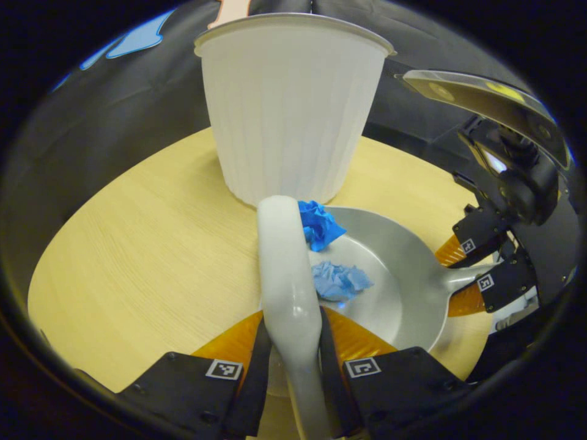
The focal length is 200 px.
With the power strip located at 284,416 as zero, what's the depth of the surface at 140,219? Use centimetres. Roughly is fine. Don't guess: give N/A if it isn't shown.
N/A
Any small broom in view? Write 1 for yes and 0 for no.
1
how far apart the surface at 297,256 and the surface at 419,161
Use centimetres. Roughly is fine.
It's about 63 centimeters.
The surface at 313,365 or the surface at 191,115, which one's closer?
The surface at 313,365 is nearer the lens.
